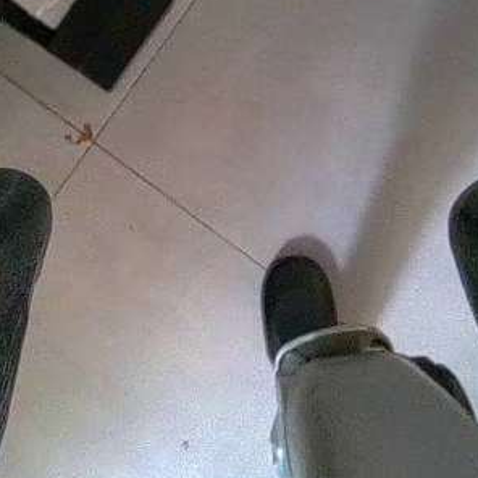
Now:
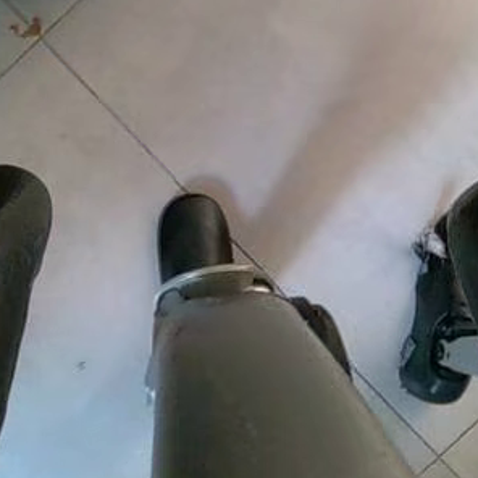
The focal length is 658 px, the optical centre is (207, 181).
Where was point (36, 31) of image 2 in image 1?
[88, 136]
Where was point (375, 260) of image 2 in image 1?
[455, 296]
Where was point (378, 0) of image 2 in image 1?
[407, 42]
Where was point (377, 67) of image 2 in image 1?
[418, 106]
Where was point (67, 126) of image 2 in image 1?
[131, 219]
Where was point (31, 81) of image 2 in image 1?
[92, 183]
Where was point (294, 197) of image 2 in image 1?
[361, 248]
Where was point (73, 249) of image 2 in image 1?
[157, 333]
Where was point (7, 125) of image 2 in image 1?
[77, 227]
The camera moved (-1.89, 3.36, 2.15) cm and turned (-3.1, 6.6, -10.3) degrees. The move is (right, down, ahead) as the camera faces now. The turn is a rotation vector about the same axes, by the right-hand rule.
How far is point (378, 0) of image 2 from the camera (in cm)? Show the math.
Match in image 1: (407, 42)
Lens distortion: small
Corrected for the turn = (407, 42) rotated by (3.1, -6.6, 10.3) degrees = (353, 40)
Shift in y = 40 - 0 = 40 px
Pixels from centre = 40 - 181 = -141 px
Depth = (focal length · move down - pixels from centre · move ahead) / shift = (658 · 3.36 - (-141) · 2.15) / 40 = (2210.88 - (-303.15)) / 40 = 2514.03 / 40 = 62.9 cm
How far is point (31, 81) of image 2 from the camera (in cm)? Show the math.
Match in image 1: (92, 183)
Lens distortion: small
Corrected for the turn = (92, 183) rotated by (3.1, -6.6, 10.3) degrees = (17, 119)
Shift in y = 119 - 81 = 38 px
Pixels from centre = 119 - 181 = -62 px
Depth = (focal length · move down - pixels from centre · move ahead) / shift = (658 · 3.36 - (-62) · 2.15) / 38 = (2210.88 - (-133.3)) / 38 = 2344.18 / 38 = 61.7 cm
